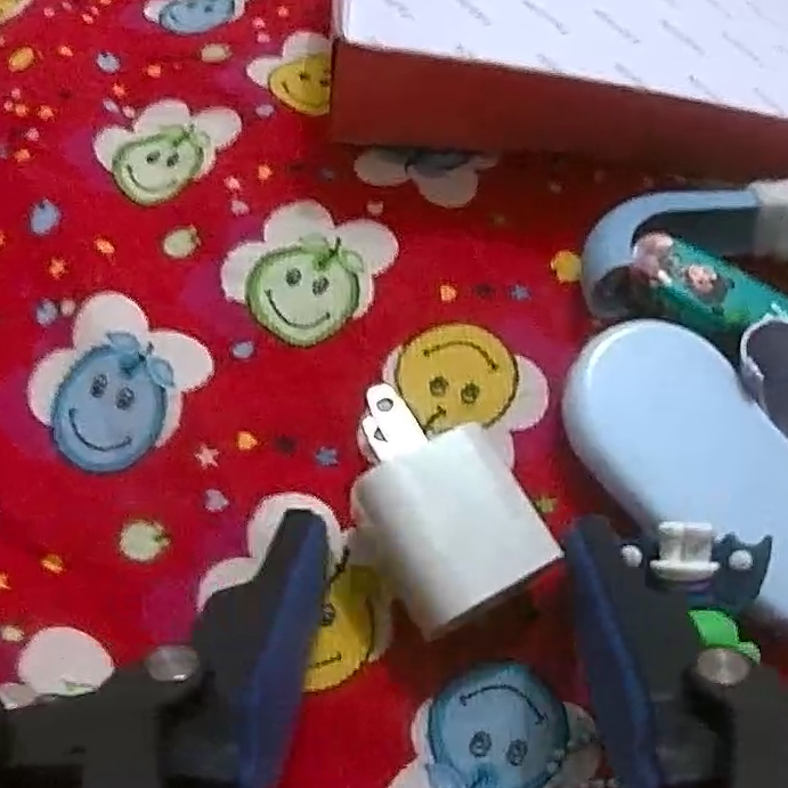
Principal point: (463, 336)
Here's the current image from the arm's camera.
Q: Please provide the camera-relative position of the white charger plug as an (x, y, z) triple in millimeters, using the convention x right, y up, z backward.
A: (1, -26, -109)
